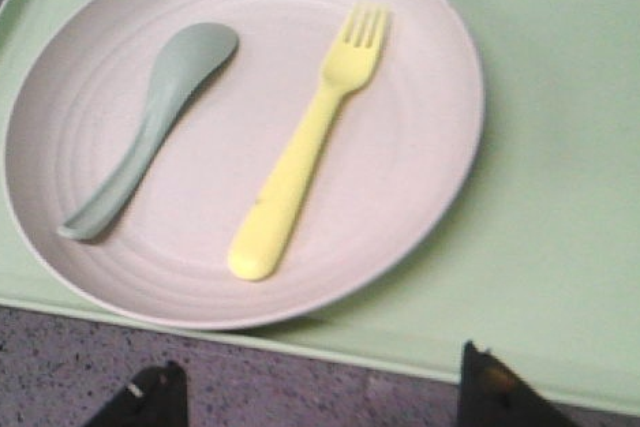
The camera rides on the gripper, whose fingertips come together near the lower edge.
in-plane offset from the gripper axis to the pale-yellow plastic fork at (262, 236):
24 mm to the left, 39 mm down
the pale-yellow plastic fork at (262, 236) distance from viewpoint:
302 mm
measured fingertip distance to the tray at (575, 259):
196 mm
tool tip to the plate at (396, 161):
214 mm
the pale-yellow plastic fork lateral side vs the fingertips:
Left
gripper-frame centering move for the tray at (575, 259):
107 mm to the right, 40 mm down
